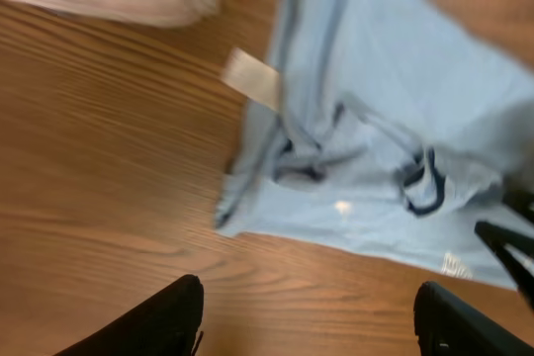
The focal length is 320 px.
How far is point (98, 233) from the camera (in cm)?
27.1
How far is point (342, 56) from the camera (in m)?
0.23
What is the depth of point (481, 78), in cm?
24.4
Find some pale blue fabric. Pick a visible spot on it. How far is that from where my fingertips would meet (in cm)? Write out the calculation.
Where the fingertips would meet: at (307, 292), depth ≈ 9.5 cm
Pale blue fabric: at (371, 55), depth ≈ 23.2 cm
Forward = object depth - fingertip depth = 23.2 - 9.5 = 13.7 cm
Right of the fingertips ≈ 4.5 cm
Down from the fingertips ≈ -12.3 cm
Distance = √(forward² + right² + down²) = √(13.7² + 4.5² + (-12.3)²) = 19.0 cm
